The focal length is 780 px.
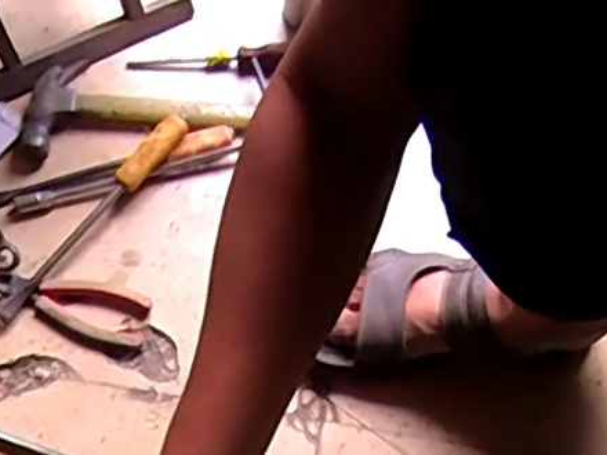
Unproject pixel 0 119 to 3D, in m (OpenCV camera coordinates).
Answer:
(-0.322, -0.115, 0.813)

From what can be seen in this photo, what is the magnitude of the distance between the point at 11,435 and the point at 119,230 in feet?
0.713

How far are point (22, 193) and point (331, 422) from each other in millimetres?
383

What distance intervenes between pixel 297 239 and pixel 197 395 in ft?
0.327

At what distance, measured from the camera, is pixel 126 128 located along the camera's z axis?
0.821 metres

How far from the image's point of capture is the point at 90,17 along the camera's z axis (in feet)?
2.981

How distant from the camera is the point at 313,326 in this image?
443 mm

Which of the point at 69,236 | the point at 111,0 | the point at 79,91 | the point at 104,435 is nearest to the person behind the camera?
the point at 104,435

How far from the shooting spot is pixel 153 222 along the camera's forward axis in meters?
0.783

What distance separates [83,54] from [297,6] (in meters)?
0.254

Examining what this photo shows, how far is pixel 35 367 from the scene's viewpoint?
70.8 centimetres

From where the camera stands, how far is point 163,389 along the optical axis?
0.706m

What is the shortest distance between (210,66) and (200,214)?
19.4 centimetres

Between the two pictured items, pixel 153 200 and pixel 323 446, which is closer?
pixel 323 446

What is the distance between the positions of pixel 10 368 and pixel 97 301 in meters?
0.099

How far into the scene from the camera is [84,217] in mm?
768

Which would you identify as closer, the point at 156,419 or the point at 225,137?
the point at 156,419

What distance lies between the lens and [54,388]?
0.700 metres

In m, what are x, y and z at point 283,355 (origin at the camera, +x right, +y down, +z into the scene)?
(-0.011, 0.071, 0.431)

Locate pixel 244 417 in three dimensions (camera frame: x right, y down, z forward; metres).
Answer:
(-0.032, 0.102, 0.417)

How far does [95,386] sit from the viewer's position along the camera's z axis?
0.702 m

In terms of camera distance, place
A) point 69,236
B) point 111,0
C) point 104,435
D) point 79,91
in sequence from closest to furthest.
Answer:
point 104,435, point 69,236, point 79,91, point 111,0
